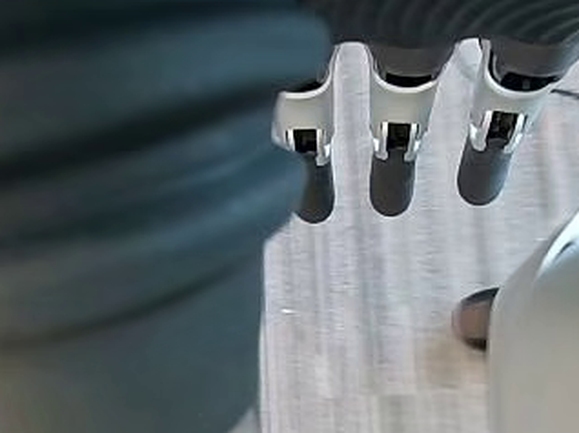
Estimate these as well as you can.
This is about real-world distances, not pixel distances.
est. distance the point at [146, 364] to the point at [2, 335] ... 1.4 centimeters
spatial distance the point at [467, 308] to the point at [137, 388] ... 52.6 centimeters
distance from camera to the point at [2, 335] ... 5.9 centimeters
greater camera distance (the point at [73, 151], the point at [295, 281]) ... the point at [295, 281]
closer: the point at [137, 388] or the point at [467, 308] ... the point at [137, 388]
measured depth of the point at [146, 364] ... 6.4 centimeters
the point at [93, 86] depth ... 5.1 centimeters
